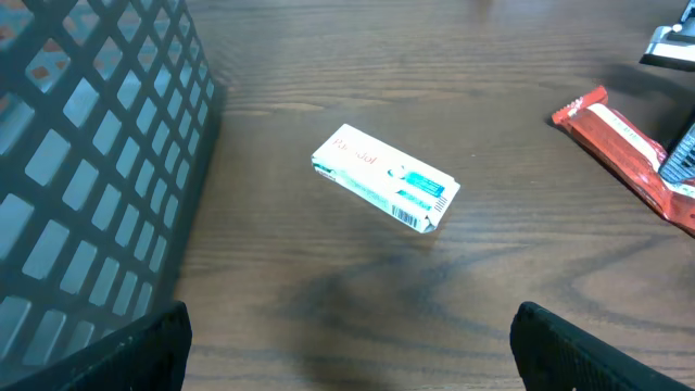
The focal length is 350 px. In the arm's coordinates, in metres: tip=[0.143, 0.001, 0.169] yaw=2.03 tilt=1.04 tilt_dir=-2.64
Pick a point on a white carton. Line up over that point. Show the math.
White carton: at (408, 189)
Where the gripper would land: (370, 386)
Offset right in the picture ≈ 0.037 m
Offset up in the picture ≈ 0.146 m
Picture right, in the arm's axes = (cos(yaw), sin(yaw)) = (cos(2.03), sin(2.03)) = (-0.443, 0.896)
Picture up, in the arm's axes = (-sin(yaw), cos(yaw)) = (-0.896, -0.443)
Move = offset right × picture right + offset up × picture up = 0.037 × (-0.443, 0.896) + 0.146 × (-0.896, -0.443) = (-0.147, -0.032) m
Goal = tip + move = (0.143, 0.001) + (-0.147, -0.032) = (-0.004, -0.031) m
Distance to move = √((-0.147)² + (-0.032)²) = 0.150 m
Lined up to begin with (within 0.02 m)? 0.150 ≥ 0.02, so no
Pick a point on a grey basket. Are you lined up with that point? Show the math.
Grey basket: at (112, 93)
Where the gripper would land: (370, 386)
Offset right in the picture ≈ -0.141 m
Offset up in the picture ≈ 0.136 m
Picture right, in the arm's axes = (cos(yaw), sin(yaw)) = (cos(2.03), sin(2.03)) = (-0.443, 0.896)
Picture up, in the arm's axes = (-sin(yaw), cos(yaw)) = (-0.896, -0.443)
Move = offset right × picture right + offset up × picture up = -0.141 × (-0.443, 0.896) + 0.136 × (-0.896, -0.443) = (-0.059, -0.187) m
Goal = tip + move = (0.143, 0.001) + (-0.059, -0.187) = (0.084, -0.186) m
Distance to move = √((-0.059)² + (-0.187)²) = 0.196 m
Lined up (within 0.02 m)? 0.196 ≥ 0.02, so no
